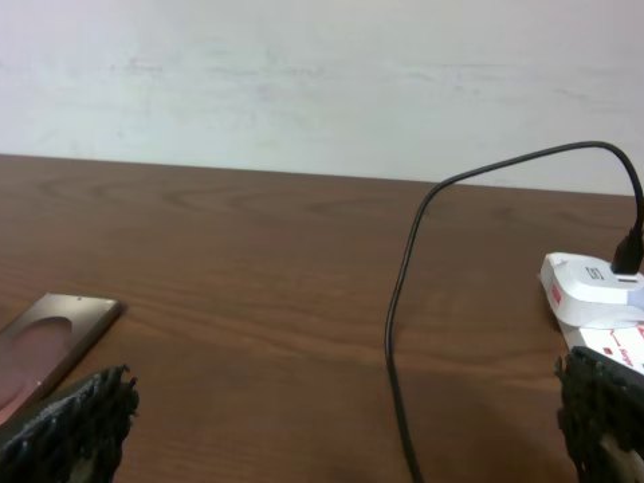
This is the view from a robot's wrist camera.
What forward distance along the approach axis separates the fingertips from the phone at (7, 376), in cm?
The phone at (7, 376) is 16.4 cm ahead.

lateral offset of the phone at (7, 376) from the gripper fingers, in cm?
Best guess: 22.9 cm to the left.

What's the sideways correction so the jaws line up with the black plug at (631, 247), in cm?
My estimate is 21.4 cm to the right.

By how much should the gripper move forward to bring its tips level with the black plug at (631, 247), in cm?
20.8 cm or so.

